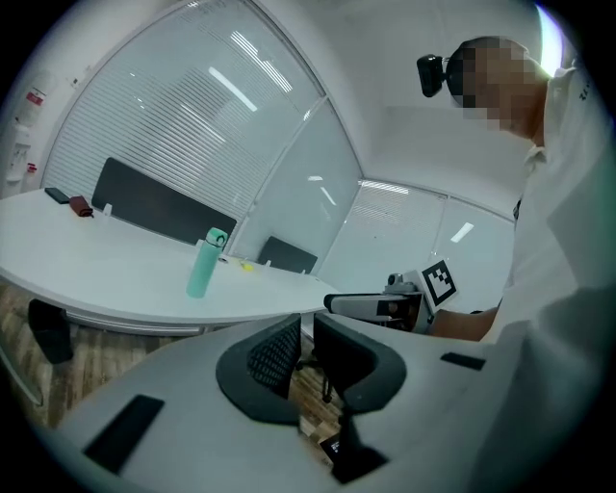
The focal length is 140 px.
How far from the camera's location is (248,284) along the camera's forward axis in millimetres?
707

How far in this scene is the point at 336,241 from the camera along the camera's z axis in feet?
6.453

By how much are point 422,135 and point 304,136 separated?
2145mm

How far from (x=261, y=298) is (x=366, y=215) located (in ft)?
5.584

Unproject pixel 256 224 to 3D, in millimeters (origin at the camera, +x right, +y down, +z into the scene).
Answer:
(-376, -144, 1037)

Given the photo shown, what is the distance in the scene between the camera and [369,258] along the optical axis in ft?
5.496

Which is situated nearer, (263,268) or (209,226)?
(209,226)

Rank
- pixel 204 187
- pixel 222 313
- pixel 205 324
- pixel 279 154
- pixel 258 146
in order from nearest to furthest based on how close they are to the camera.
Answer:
pixel 205 324, pixel 222 313, pixel 204 187, pixel 258 146, pixel 279 154

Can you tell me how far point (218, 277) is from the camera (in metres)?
0.598

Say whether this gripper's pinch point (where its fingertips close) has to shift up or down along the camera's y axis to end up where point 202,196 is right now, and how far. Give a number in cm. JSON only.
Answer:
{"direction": "up", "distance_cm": 32.3}

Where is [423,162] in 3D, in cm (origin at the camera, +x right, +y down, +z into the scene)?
(165.3, -116.4, 157.1)

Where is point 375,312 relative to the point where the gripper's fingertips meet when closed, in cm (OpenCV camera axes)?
(7.4, 2.9, 4.6)

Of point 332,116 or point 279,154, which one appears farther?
point 332,116

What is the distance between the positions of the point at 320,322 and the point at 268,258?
1.167m

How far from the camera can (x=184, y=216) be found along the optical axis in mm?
636

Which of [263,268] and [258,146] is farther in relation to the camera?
[263,268]

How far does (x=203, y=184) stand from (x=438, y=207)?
227.7 centimetres

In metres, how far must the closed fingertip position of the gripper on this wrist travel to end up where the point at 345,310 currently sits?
0.073

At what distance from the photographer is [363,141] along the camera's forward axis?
5.493 ft

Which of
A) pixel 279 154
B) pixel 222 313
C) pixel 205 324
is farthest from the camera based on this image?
pixel 279 154

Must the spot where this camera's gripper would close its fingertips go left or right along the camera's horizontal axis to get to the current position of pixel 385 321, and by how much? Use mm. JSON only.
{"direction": "right", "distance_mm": 89}

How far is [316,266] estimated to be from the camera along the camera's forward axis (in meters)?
1.861

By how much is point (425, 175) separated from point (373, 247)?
125.3cm

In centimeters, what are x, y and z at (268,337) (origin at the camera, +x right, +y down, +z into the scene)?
(-2.2, 5.3, 7.3)

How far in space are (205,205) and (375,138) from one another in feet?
8.326

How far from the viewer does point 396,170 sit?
175.8cm

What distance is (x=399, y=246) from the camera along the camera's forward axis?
152.2 centimetres
